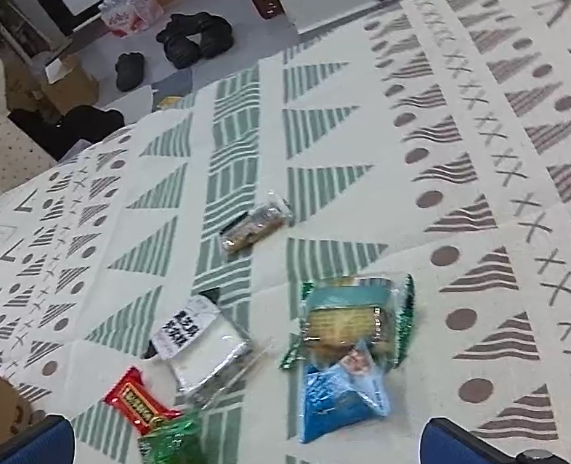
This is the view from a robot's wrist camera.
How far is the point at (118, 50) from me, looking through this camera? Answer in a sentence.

Relative to the camera, the point at (118, 50) sits at a depth of 91.6 inches.

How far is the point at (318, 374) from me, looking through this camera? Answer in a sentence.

Relative to the camera, the point at (318, 374) sits at a depth of 10.3 inches.

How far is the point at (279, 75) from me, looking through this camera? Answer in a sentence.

Relative to the camera, the point at (279, 75) sits at a depth of 21.7 inches.

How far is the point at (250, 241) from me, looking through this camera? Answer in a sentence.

Relative to the camera, the point at (250, 241) sits at a depth of 15.5 inches.

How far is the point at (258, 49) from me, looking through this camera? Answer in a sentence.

Relative to the camera, the point at (258, 49) sits at a depth of 66.0 inches.

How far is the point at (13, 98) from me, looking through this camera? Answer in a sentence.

Relative to the camera, the point at (13, 98) sits at a depth of 72.5 inches.

